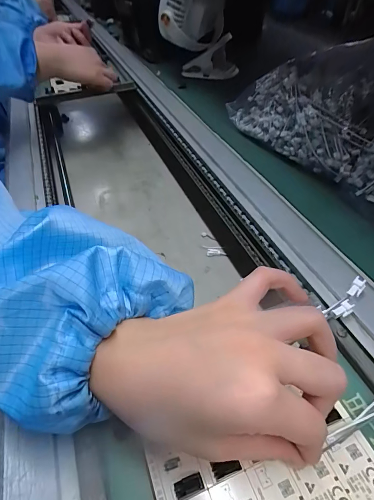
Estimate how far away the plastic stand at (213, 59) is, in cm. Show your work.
Edge pixels: (181, 74), (231, 37)
Physical size ≈ 13.4 cm
Apparent size = √((231 − 181)² + (74 − 37)²) = 62 px
Focal length ≈ 310 px
Depth = focal length × physical size / apparent size = 310 × 13.4 / 62 = 67.0 cm
